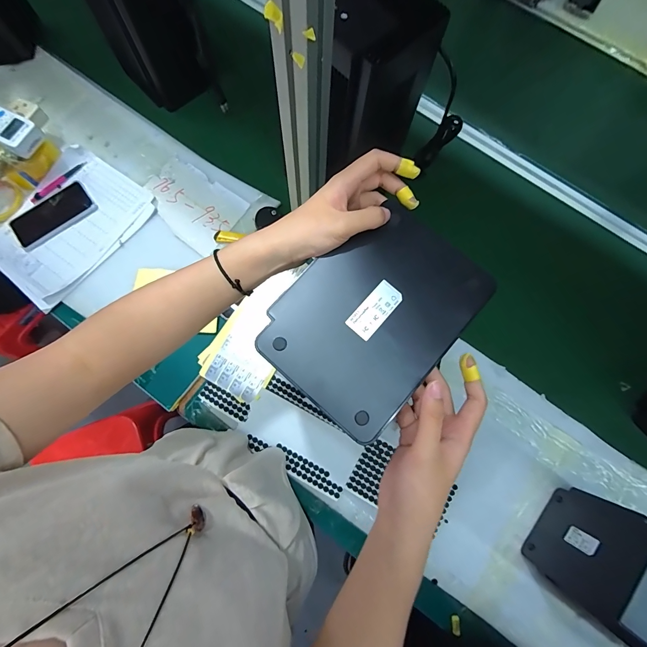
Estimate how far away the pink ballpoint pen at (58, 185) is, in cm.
69.4
